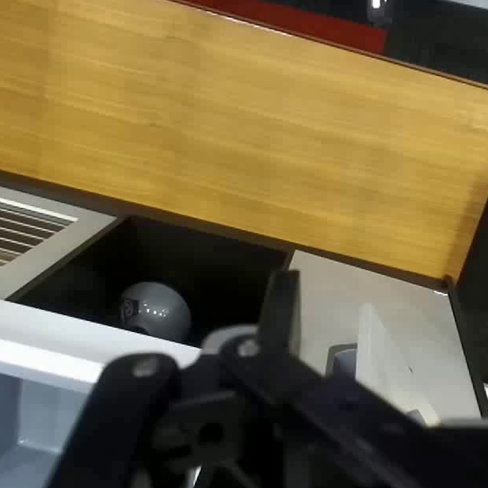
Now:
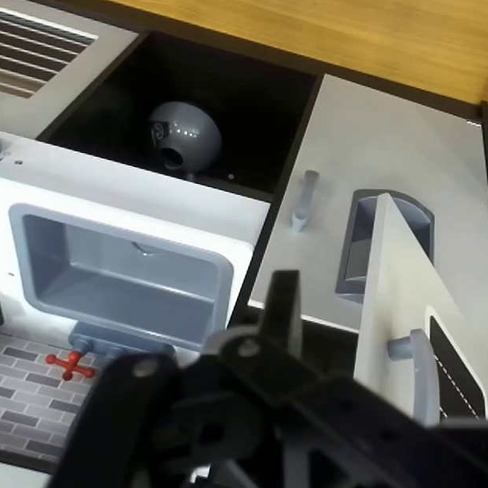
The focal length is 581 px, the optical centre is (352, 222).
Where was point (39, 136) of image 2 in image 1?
[8, 297]
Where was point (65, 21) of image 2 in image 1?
[47, 206]
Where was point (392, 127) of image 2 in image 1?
[363, 294]
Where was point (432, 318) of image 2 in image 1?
hidden
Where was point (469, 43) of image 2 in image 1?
[428, 221]
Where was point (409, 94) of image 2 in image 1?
[377, 269]
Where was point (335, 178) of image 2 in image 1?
[310, 336]
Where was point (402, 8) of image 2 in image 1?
[365, 191]
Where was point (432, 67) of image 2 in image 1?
[396, 244]
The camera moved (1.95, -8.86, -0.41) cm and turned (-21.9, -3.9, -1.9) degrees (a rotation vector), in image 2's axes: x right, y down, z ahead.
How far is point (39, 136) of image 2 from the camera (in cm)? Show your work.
Same point in image 1: (8, 297)
Lens distortion: small
Corrected for the turn = (8, 297) rotated by (21.9, 3.9, 1.9) degrees = (53, 62)
Disparity in y = 62 − 136 = -74 px
Pixels from centre = 62 − 222 = -160 px
Depth = (focal length × move down − pixels from centre × move ahead) / disparity = (581 × (-8.86) − (-160) × (-0.41)) / (-74) = (-5147.66 − 65.6) / (-74) = -5213.26 / (-74) = 70.4 cm
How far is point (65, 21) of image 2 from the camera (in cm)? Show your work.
Same point in image 1: (47, 206)
Lens distortion: small
Corrected for the turn = (47, 206) rotated by (21.9, 3.9, 1.9) degrees = (76, -36)
Disparity in y = -36 − 21 = -57 px
Pixels from centre = -36 − 222 = -258 px
Depth = (focal length × move down − pixels from centre × move ahead) / disparity = (581 × (-8.86) − (-258) × (-0.41)) / (-57) = (-5147.66 − 105.78) / (-57) = -5253.44 / (-57) = 92.2 cm
